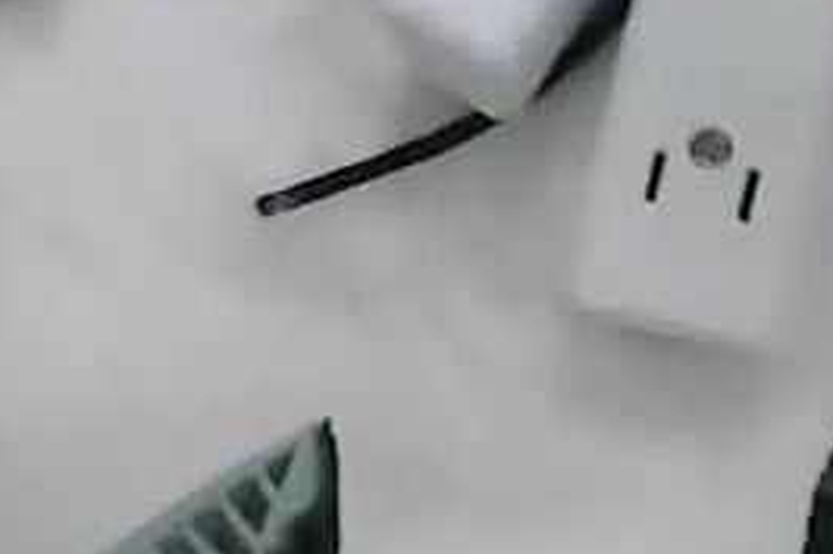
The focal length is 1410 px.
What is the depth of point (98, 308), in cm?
22.0
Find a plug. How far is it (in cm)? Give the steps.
Pixel: (703, 183)
Endpoints: (608, 105), (817, 143)
Apparent size = sqrt((817 - 608)**2 + (143 - 105)**2) = 212 px
Actual size ~ 2.6 cm
Distance = focal length * actual size / apparent size = 1410 * 2.6 / 212 = 17.3 cm
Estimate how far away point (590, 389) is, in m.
0.202
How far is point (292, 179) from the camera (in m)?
0.213
